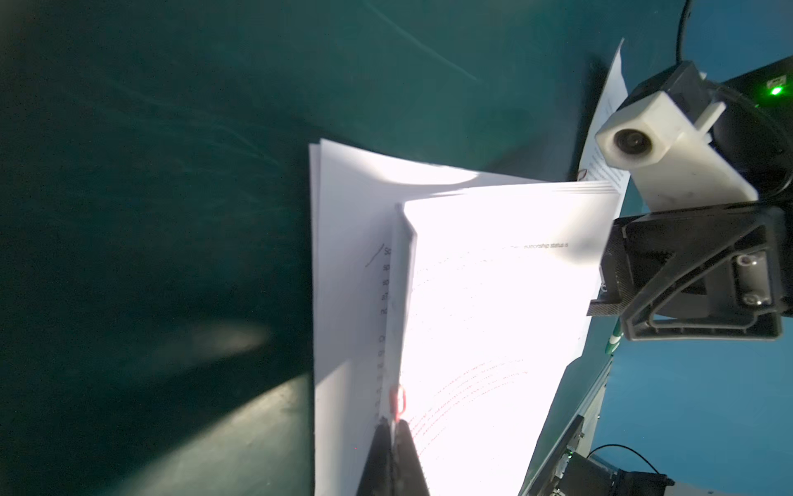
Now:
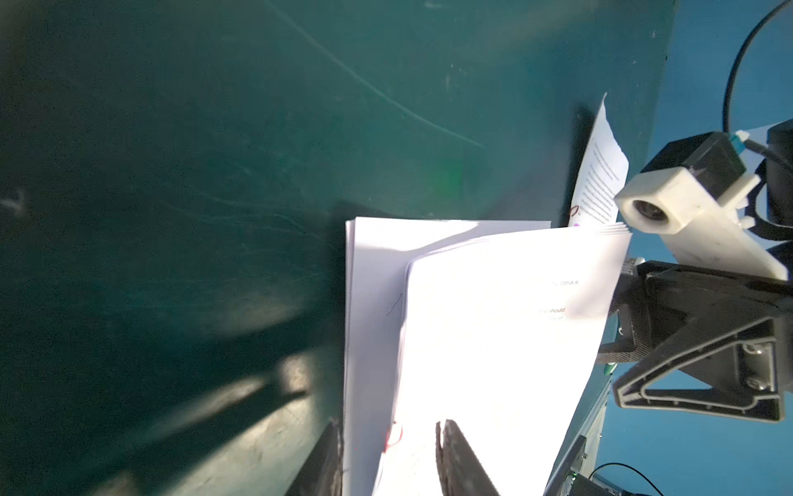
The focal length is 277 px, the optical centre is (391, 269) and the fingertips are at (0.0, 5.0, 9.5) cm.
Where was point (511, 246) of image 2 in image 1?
[511, 196]
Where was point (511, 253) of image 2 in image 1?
[511, 205]
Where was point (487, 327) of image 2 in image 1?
[482, 287]
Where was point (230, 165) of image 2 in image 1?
[153, 53]
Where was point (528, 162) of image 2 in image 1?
[533, 111]
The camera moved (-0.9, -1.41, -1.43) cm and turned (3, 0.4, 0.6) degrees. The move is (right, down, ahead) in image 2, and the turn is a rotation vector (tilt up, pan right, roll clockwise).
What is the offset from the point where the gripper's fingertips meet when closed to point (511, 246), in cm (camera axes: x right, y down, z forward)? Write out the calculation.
In image 1: (511, 196)
Lens distortion: small, but non-square pixels can throw off triangulation
Estimated depth ≈ 14.1 cm
Right of the camera = (x − centre x) × depth ÷ focal length = (511 − 391) × 14.1 ÷ 277 = 6.1 cm
Down from the camera = (y − centre y) × depth ÷ focal length = (246 − 269) × 14.1 ÷ 277 = -1.2 cm
From the fingertips = (right, down, depth) − fingertips = (6.1, -1.2, 14.1) − (0.0, 5.0, 9.5) = (6.1, -6.2, 4.6) cm
Would the fingertips close on that exact spot? no
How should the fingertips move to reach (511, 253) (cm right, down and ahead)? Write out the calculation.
In image 1: (511, 205)
Lens distortion: small
Without the rotation = (511, 205) rotated by (-3, -0.4, -0.6) degrees = (507, 219)
Disparity in y = 219 − 253 = -34 px
Pixels from centre = 219 − 269 = -50 px
Depth = (focal length × move down − pixels from centre × move ahead) ÷ disparity = (277 × (-1.41) − (-50) × (-1.43)) ÷ (-34) = (-390.57 − 71.5) ÷ (-34) = -462.07 ÷ (-34) = 13.6 cm
Right of the camera = (x − centre x) × depth ÷ focal length = (511 − 391) × 13.6 ÷ 277 = 5.9 cm
Down from the camera = (y − centre y) × depth ÷ focal length = (253 − 269) × 13.6 ÷ 277 = -0.8 cm
From the fingertips = (right, down, depth) − fingertips = (5.9, -0.8, 13.6) − (0.0, 5.0, 9.5) = (5.9, -5.8, 4.1) cm
Would the fingertips close on that exact spot? no
